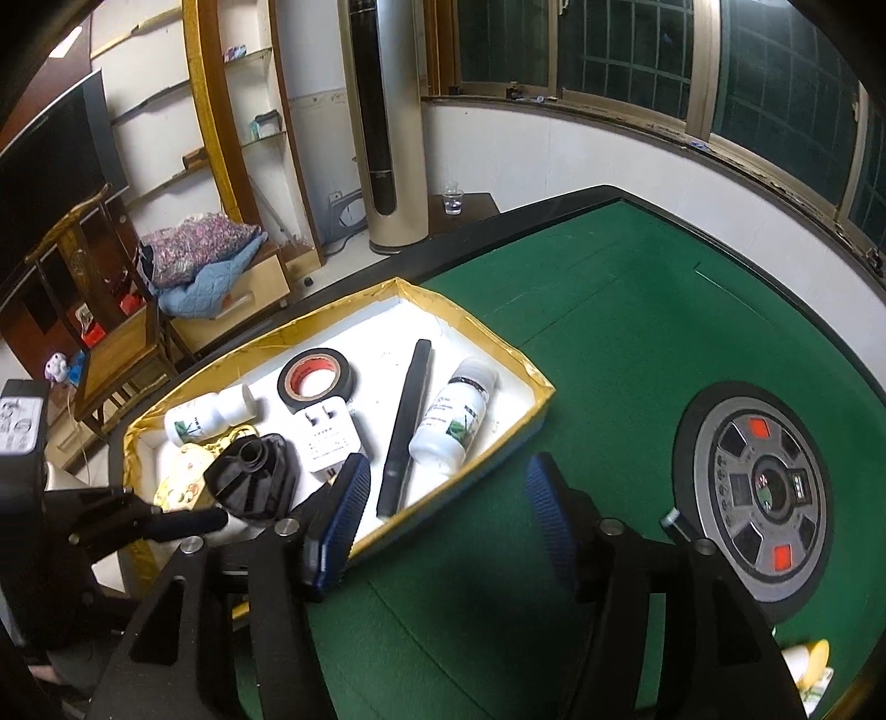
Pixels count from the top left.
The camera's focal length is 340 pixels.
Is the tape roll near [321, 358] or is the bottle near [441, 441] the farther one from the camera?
the tape roll

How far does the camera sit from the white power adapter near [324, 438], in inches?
about 7.9 inches

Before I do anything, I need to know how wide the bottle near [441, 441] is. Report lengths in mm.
about 32 millimeters

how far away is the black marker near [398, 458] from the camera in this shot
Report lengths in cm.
about 20.5 centimeters

